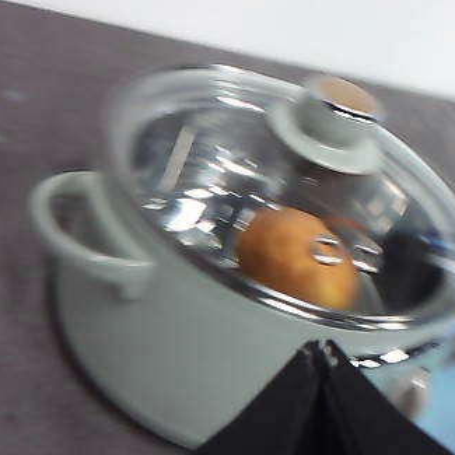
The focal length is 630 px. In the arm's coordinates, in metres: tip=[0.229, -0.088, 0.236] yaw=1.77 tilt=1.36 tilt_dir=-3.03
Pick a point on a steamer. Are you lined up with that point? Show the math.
Steamer: at (212, 318)
Spot straight below the gripper: below the picture
Error right in the picture ≈ -0.009 m
Error up in the picture ≈ 0.127 m
Picture right, in the arm's axes = (cos(yaw), sin(yaw)) = (cos(1.77), sin(1.77)) = (-0.198, 0.980)
Picture up, in the arm's axes = (-sin(yaw), cos(yaw)) = (-0.980, -0.198)
Move = error right * picture right + error up * picture up = -0.009 * (-0.198, 0.980) + 0.127 * (-0.980, -0.198) = (-0.123, -0.034) m
New position = tip + move = (0.229, -0.088) + (-0.123, -0.034) = (0.106, -0.122) m
Distance to move = sqrt((-0.123)^2 + (-0.034)^2) = 0.128 m
Lined up (within 0.02 m)? 0.128 >= 0.02, so no
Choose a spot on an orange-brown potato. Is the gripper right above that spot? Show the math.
Orange-brown potato: at (297, 259)
Spot straight below the gripper: below the picture
Error right in the picture ≈ 0.035 m
Error up in the picture ≈ 0.208 m
Picture right, in the arm's axes = (cos(yaw), sin(yaw)) = (cos(1.77), sin(1.77)) = (-0.198, 0.980)
Picture up, in the arm's axes = (-sin(yaw), cos(yaw)) = (-0.980, -0.198)
Move = error right * picture right + error up * picture up = 0.035 * (-0.198, 0.980) + 0.208 * (-0.980, -0.198) = (-0.211, -0.007) m
New position = tip + move = (0.229, -0.088) + (-0.211, -0.007) = (0.018, -0.095) m
Distance to move = sqrt((-0.211)^2 + (-0.007)^2) = 0.211 m
Lined up (within 0.02 m)? 0.211 >= 0.02, so no
